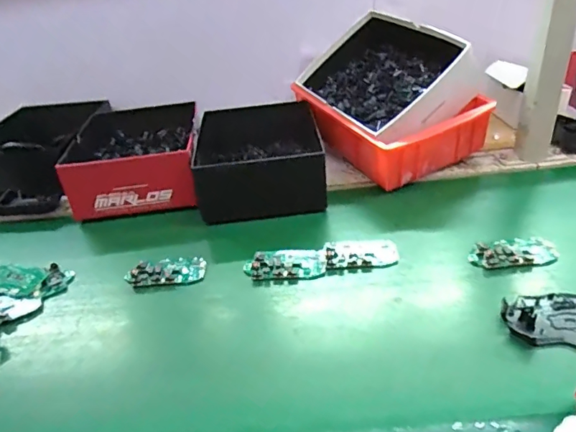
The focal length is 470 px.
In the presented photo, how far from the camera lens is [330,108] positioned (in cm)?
75.4

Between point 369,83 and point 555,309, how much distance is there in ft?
1.447

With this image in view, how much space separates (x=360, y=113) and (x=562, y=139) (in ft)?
1.088

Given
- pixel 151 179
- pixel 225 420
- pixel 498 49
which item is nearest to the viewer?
pixel 225 420

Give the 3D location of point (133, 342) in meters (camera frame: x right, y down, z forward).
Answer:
(-0.172, 0.142, 0.526)

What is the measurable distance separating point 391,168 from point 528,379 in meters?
0.339

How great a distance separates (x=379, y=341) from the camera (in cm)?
47.6

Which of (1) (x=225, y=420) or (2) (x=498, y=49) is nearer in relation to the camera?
(1) (x=225, y=420)

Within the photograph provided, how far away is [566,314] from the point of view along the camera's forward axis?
47.6 cm

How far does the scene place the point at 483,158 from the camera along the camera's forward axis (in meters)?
0.756

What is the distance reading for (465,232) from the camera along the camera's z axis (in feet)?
2.101

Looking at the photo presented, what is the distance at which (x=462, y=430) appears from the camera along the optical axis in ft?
1.247

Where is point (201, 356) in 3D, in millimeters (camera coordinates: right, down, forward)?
(-95, 154, 514)

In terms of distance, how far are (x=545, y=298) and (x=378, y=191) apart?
0.280 m

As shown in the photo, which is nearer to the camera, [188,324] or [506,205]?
[188,324]

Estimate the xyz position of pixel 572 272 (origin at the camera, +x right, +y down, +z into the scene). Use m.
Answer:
(0.325, 0.065, 0.538)

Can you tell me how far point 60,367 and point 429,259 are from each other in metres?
0.430

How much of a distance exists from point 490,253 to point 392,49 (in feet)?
1.358

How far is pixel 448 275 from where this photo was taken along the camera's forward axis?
1.793 feet

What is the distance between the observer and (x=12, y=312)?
1.806 ft

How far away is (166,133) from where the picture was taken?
87.3cm

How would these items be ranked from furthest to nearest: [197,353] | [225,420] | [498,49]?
[498,49]
[197,353]
[225,420]

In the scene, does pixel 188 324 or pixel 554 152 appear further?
pixel 554 152
